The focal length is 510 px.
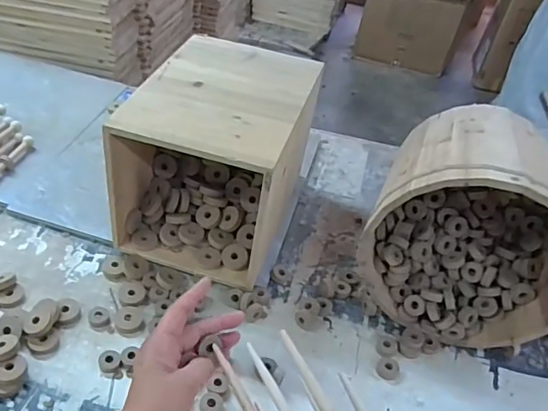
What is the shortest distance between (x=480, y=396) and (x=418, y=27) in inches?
80.92

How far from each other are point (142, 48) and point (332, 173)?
0.641m

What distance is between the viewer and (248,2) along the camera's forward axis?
7.915ft

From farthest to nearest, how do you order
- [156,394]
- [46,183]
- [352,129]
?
1. [352,129]
2. [46,183]
3. [156,394]

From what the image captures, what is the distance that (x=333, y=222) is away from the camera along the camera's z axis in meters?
0.803

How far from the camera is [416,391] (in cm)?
58.9

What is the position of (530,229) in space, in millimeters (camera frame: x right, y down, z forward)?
(311, 32, 677)

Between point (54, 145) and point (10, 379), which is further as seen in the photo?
point (54, 145)

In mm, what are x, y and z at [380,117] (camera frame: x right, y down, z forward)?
(409, -346, 2153)

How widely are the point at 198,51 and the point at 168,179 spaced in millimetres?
182

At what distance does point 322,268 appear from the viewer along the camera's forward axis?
2.379 feet

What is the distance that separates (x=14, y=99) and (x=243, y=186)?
46.9cm

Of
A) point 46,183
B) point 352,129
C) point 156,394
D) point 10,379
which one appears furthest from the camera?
point 352,129

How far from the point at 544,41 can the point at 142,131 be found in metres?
1.862

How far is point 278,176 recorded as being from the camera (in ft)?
1.984

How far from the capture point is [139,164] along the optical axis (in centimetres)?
66.6

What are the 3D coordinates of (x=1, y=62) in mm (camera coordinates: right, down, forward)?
(-532, -276, 950)

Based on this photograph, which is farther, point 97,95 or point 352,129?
point 352,129

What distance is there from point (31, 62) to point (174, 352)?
775 millimetres

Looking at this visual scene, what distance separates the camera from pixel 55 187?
75.4cm

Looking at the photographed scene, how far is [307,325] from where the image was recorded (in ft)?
2.068

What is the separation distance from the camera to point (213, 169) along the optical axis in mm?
711
